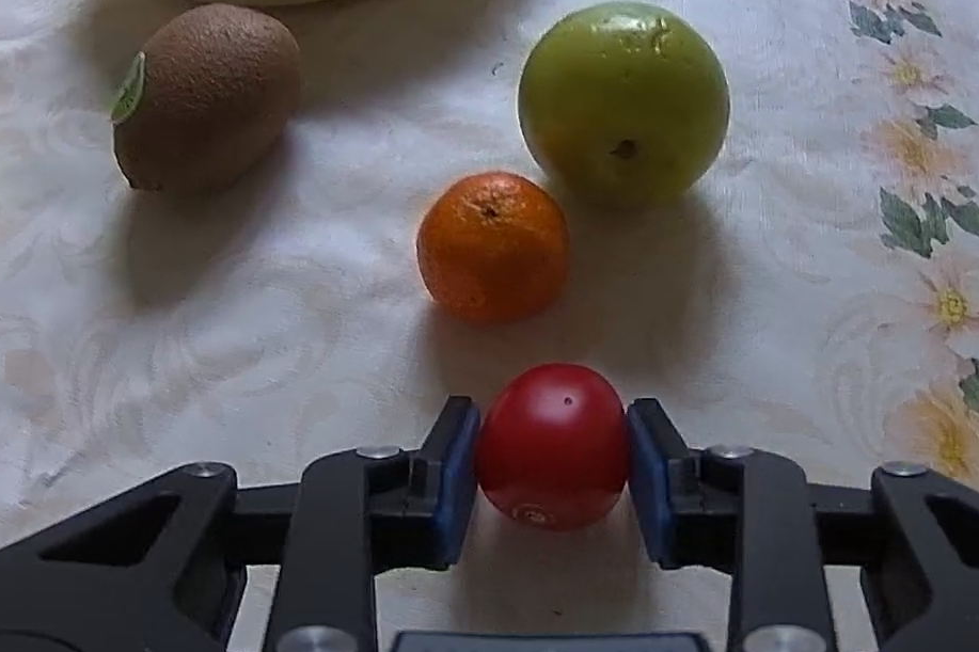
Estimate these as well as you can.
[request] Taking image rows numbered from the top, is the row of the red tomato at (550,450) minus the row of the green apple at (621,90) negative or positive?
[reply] positive
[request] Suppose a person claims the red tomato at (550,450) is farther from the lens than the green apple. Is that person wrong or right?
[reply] wrong
